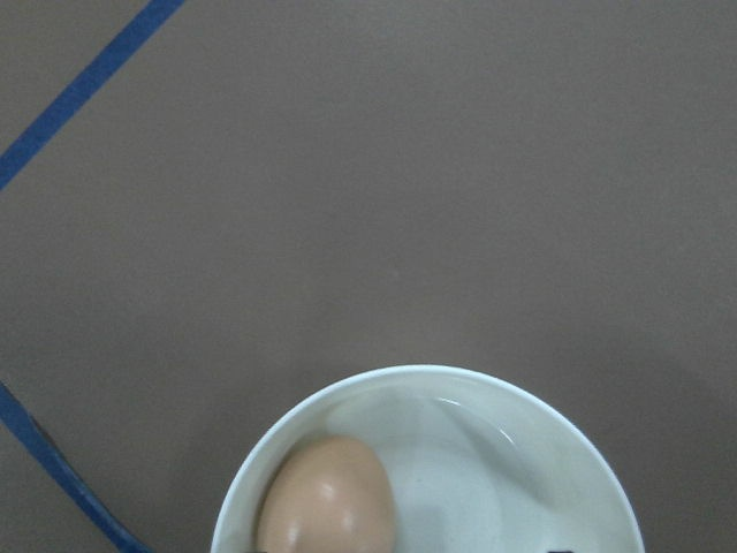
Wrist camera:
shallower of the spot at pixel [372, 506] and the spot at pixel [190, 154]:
the spot at pixel [372, 506]
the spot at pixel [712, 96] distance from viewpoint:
19 cm
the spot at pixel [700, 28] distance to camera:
20 cm
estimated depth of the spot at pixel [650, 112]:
20 cm
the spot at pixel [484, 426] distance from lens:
19 cm
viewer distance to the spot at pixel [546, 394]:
19 cm
